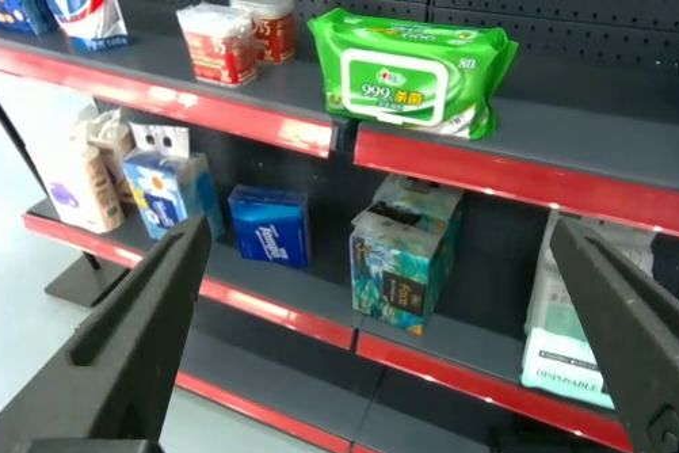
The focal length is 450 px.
Q1. Any idea how wide the blue-label wipes pack seen at (267, 210) is? Tell me briefly.
A1. Maybe 13.9 cm.

Q2. If you measured straight from the grey shelf board seen at (277, 282) to the green wipes pack seen at (412, 72) with a ruler, what would you get? Tell me briefly.
A2. Looks like 51.1 cm.

Q3. Where along the depth axis is the grey shelf board seen at (277, 282), counting from the camera? Tell me briefly.
A3. That's 85.0 cm.

